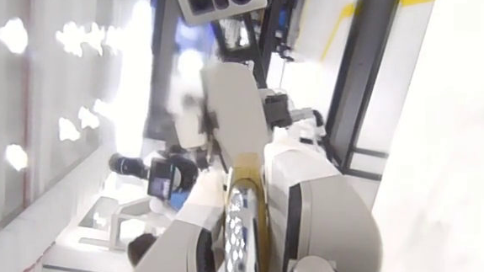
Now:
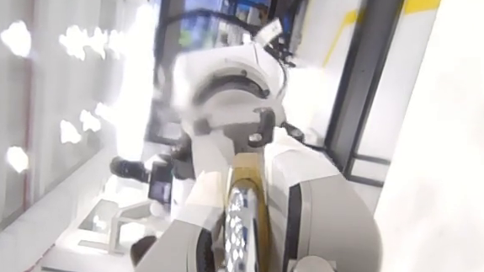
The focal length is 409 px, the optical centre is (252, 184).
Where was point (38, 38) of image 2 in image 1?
[35, 35]
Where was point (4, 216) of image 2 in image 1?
[4, 214]
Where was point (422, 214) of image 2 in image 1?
[420, 207]
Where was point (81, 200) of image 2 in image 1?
[80, 198]
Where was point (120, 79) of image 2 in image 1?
[118, 76]
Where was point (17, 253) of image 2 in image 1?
[17, 251]
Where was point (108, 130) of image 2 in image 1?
[106, 126]
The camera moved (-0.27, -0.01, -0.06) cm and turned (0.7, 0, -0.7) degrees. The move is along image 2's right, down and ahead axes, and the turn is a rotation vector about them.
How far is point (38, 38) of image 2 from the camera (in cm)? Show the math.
Match in image 1: (35, 35)
Lens distortion: small
Corrected for the turn = (35, 35) rotated by (-0.7, 0, 0.7) degrees = (38, 38)
Shift in x = 38 - 38 = 0 px, too small to triangulate
Depth: about 510.8 cm
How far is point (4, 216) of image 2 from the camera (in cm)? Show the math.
Match in image 1: (4, 214)
Lens distortion: small
Corrected for the turn = (4, 214) rotated by (-0.7, 0, 0.7) degrees = (3, 216)
Shift in x = 3 - 4 = -1 px, too small to triangulate
Depth: about 546.8 cm
